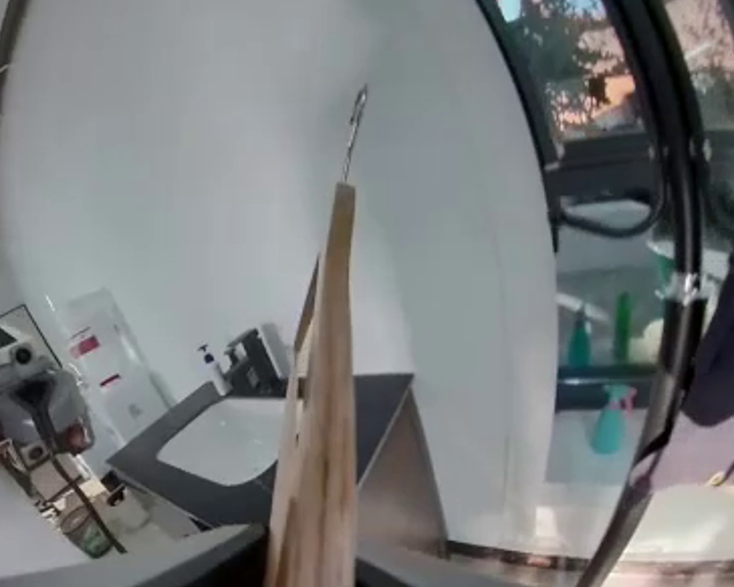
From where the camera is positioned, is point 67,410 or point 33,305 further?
point 33,305

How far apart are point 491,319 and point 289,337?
1.601 ft

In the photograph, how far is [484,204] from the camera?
1.774ft

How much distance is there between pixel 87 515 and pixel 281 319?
69.40 inches

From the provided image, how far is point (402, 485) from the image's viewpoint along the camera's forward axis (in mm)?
558

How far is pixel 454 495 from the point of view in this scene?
2.492 feet

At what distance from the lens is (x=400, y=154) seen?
55.8 centimetres

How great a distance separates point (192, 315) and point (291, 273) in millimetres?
452

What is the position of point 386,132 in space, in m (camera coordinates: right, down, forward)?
(0.043, -0.286, 0.551)

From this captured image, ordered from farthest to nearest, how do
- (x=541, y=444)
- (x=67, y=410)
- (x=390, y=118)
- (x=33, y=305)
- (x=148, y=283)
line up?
(x=33, y=305) → (x=148, y=283) → (x=541, y=444) → (x=390, y=118) → (x=67, y=410)

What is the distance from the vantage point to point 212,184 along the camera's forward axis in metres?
0.71

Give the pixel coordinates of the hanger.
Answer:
[309, 505]

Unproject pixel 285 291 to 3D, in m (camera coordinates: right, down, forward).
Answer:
(-0.199, -0.009, 0.744)

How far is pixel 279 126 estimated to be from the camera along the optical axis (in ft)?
1.99

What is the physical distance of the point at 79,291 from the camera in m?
1.21

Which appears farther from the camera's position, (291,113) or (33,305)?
(33,305)

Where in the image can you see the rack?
(686, 224)

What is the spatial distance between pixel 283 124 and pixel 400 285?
40.4cm

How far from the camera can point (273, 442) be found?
0.56 m
